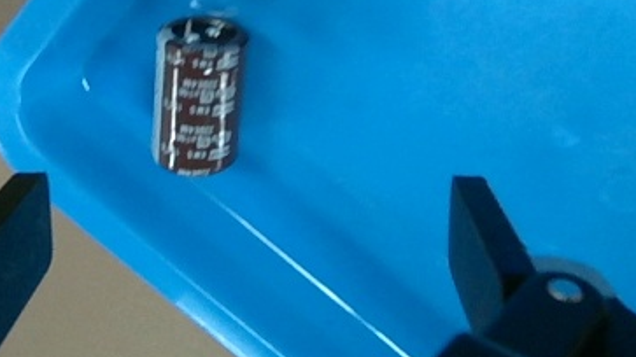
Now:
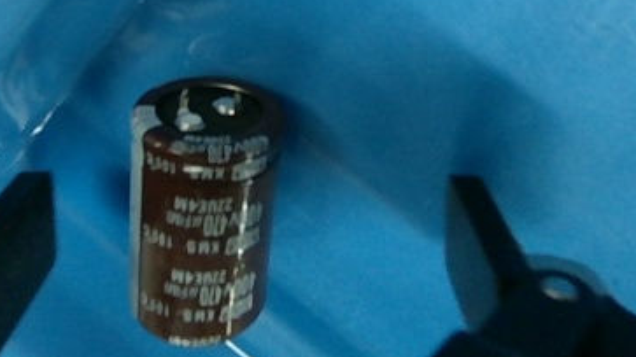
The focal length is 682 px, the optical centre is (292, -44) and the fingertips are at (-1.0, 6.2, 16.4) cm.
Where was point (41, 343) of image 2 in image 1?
[94, 182]
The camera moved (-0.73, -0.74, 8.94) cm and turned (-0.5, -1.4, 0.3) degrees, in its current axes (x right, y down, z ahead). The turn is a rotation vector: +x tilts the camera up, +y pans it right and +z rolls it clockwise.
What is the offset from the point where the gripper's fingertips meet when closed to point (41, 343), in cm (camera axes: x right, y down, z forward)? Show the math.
In image 1: (94, 182)
Lens distortion: small
Corrected for the turn = (94, 182) rotated by (0.5, 1.4, -0.3) degrees = (114, 175)
Parallax in y = 175 − 343 = -168 px
Pixels from centre = 175 − (-44) = 219 px
Depth = (focal length × move down − pixels from centre × move ahead) / parallax = (682 × (-0.74) − 219 × 8.94) / (-168) = (-504.68 − 1957.86) / (-168) = -2462.54 / (-168) = 14.7 cm
Right of the camera ≈ -5.5 cm
Down from the camera ≈ 8.5 cm
From the fingertips = (right, down, depth) − fingertips = (-5.5, 8.5, 14.7) − (-1.0, 6.2, 16.4) = (-4.5, 2.3, -1.7) cm
Would the fingertips close on that exact spot? no
